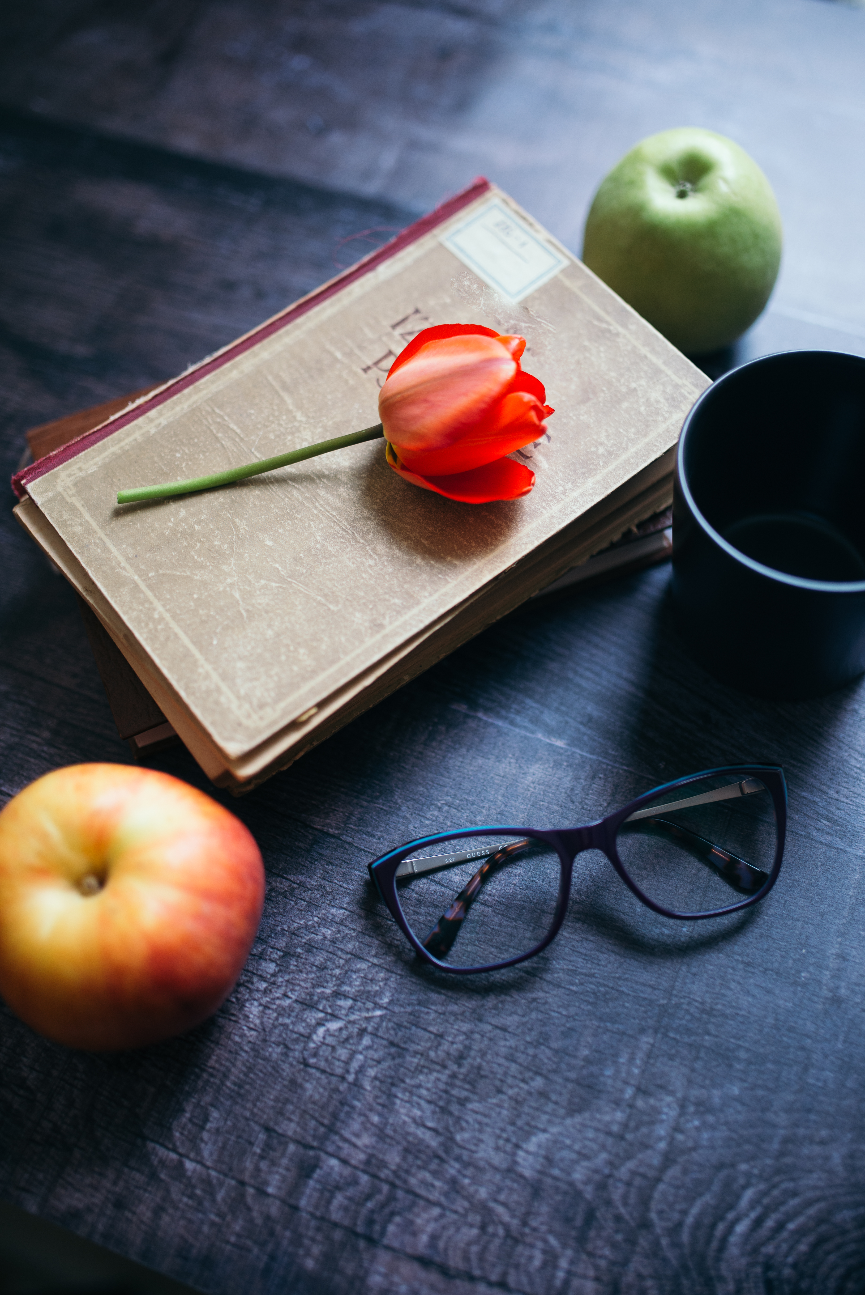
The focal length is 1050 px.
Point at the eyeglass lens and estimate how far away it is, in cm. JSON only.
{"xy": [479, 898], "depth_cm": 36.0}
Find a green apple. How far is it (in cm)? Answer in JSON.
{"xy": [687, 236], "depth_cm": 38.6}
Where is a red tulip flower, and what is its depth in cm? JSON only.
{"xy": [435, 421], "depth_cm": 32.6}
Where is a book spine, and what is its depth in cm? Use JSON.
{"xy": [253, 336], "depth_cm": 38.2}
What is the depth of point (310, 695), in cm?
33.2
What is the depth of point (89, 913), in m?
0.295
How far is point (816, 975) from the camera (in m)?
0.347
